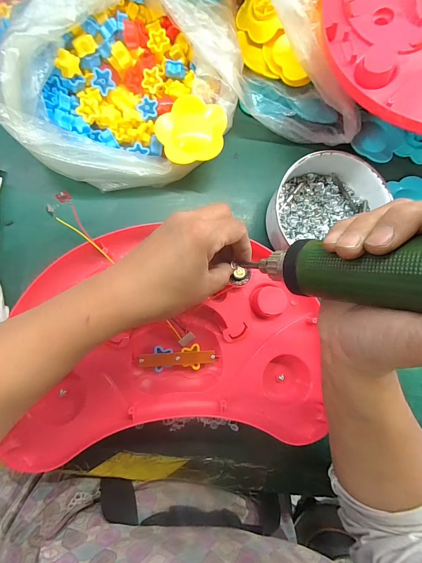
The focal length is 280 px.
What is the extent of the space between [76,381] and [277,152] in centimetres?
36.9

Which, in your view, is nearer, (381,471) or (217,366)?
(381,471)

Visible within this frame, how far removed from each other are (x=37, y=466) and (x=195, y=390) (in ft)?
0.50

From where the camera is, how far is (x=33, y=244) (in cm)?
32.9

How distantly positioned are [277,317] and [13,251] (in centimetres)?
31.1

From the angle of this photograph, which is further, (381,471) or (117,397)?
(117,397)

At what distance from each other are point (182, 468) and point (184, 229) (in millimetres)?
269

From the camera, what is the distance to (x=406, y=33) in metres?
0.29

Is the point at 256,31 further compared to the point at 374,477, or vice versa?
the point at 256,31

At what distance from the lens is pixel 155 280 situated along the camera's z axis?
0.19 metres

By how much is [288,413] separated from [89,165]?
346 mm

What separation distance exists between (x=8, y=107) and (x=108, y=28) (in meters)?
0.15

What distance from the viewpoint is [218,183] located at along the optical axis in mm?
367

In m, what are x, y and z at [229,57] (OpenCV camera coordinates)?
(0.021, -0.252, 0.315)

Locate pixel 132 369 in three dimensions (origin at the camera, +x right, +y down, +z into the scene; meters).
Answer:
(-0.081, 0.091, 0.289)

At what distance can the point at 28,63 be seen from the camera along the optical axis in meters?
0.28

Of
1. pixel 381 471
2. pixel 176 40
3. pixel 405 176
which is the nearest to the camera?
pixel 381 471

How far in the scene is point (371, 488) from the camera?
0.24m

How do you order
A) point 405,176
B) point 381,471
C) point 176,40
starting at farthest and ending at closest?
1. point 405,176
2. point 176,40
3. point 381,471

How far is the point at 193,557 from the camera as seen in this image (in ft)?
0.60

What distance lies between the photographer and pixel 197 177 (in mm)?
367

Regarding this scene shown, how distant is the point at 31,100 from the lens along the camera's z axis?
289 mm

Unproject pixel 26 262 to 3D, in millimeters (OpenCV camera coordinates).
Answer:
(-214, -22, 324)
